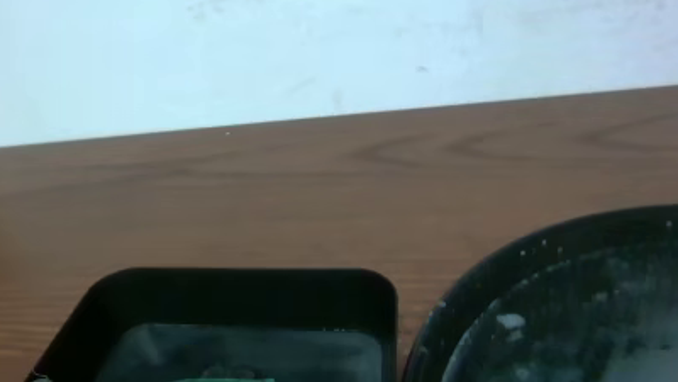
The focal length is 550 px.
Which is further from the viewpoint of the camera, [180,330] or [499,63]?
[499,63]

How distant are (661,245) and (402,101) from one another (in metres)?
0.30

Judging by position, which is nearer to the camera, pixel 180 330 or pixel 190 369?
pixel 190 369

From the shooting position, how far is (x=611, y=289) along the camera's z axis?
34.2 cm

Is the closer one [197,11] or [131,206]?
[131,206]

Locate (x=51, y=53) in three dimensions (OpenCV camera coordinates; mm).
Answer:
(-320, -154, 584)

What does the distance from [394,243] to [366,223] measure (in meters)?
0.03

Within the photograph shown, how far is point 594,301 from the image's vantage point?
1.100ft

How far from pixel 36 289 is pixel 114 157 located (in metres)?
0.23

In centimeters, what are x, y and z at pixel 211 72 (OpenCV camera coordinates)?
(-14.0, -12.8, 59.1)

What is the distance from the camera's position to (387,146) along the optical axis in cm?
54.2

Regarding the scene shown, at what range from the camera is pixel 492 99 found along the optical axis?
60.1 centimetres

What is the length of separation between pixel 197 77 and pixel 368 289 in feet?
1.23

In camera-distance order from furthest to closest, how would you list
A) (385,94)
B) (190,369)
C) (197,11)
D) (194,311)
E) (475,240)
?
1. (385,94)
2. (197,11)
3. (475,240)
4. (194,311)
5. (190,369)

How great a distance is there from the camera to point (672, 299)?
1.088 ft

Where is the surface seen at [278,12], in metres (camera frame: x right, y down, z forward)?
(-0.062, -0.178, 0.557)

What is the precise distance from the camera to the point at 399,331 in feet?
1.08

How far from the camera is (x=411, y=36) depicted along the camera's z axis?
0.57m

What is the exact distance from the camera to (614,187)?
1.454 feet

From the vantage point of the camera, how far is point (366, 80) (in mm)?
593

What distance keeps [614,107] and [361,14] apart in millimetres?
257

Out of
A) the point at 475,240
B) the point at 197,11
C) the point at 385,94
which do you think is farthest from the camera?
the point at 385,94

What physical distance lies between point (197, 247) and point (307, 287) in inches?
5.48
